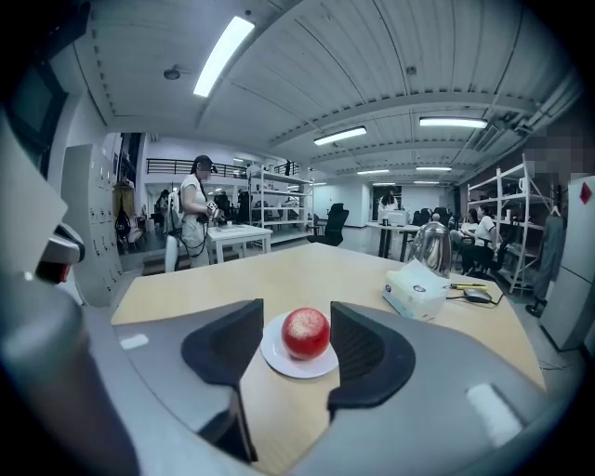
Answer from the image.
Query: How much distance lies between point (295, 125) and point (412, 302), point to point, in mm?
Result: 3503 millimetres
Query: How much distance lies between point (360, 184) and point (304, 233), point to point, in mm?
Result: 2706 millimetres
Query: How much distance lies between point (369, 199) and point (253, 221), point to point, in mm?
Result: 4179 millimetres
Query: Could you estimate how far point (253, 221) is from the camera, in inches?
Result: 139.7 inches
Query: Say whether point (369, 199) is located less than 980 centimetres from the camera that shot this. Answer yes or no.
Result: yes
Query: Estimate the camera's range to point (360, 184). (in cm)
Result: 466.3 centimetres
